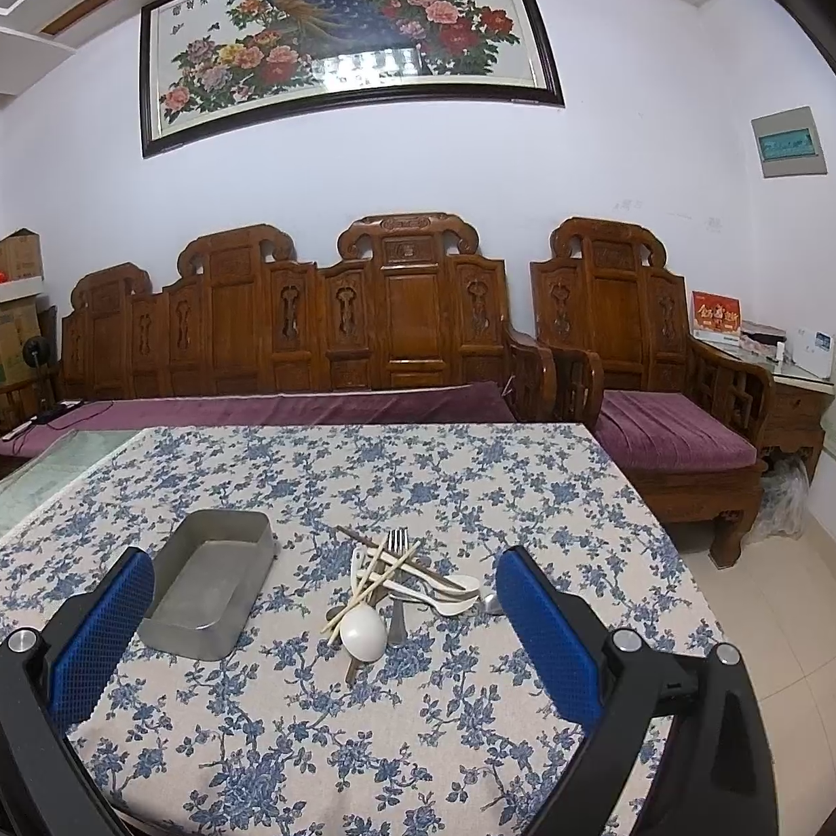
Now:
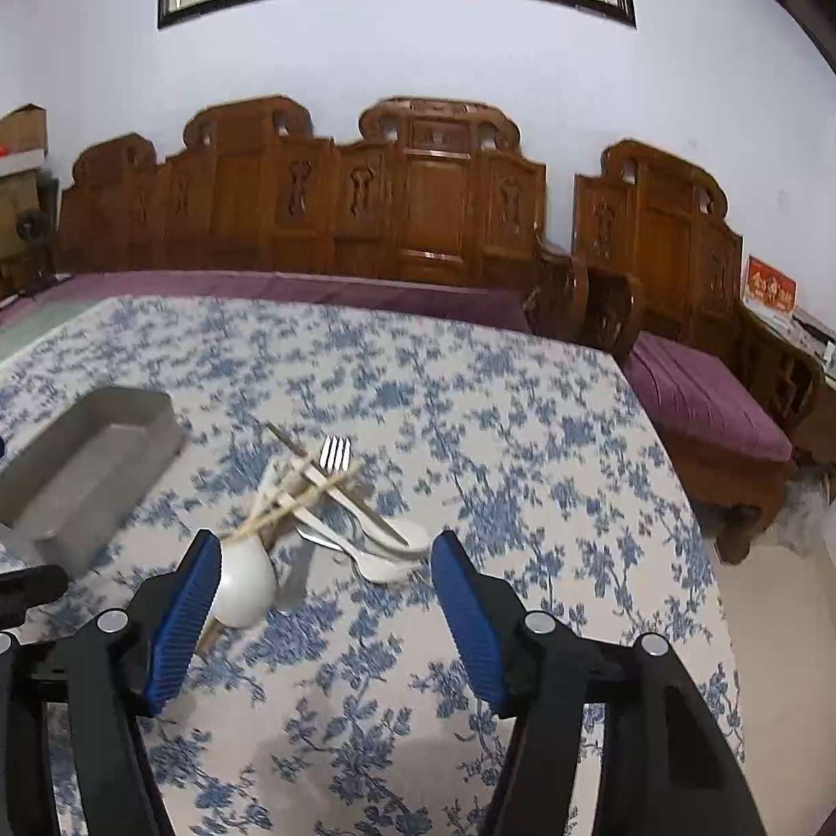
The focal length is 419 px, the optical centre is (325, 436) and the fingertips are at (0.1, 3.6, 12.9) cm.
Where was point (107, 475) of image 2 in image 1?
[240, 580]
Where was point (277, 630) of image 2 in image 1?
[395, 658]
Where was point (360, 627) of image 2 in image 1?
[449, 645]
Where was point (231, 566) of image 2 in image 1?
[352, 624]
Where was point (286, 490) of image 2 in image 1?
[373, 571]
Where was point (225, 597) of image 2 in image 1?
[356, 644]
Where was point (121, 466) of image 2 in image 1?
[246, 573]
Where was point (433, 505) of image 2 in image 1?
[474, 563]
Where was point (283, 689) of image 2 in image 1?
[411, 692]
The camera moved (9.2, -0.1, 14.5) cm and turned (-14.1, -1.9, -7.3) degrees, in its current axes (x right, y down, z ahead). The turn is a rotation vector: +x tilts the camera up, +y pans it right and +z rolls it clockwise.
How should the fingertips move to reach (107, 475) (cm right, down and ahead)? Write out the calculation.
Match in image 1: (240, 580)
Lens distortion: too large to triangulate
Depth by eye: about 30.9 cm
Right of the camera: about -17.9 cm
Down from the camera: about 3.2 cm
Offset = (right, down, depth) - fingertips = (-17.9, 3.2, 30.9) - (0.1, 3.6, 12.9) = (-18.0, -0.4, 18.0) cm
Between the fingers? no
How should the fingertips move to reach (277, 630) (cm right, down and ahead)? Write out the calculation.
Match in image 1: (395, 658)
Lens distortion: too large to triangulate
Depth by eye: about 26.0 cm
Right of the camera: about -3.2 cm
Down from the camera: about 13.1 cm
Offset = (right, down, depth) - fingertips = (-3.2, 13.1, 26.0) - (0.1, 3.6, 12.9) = (-3.3, 9.5, 13.1) cm
Between the fingers? no
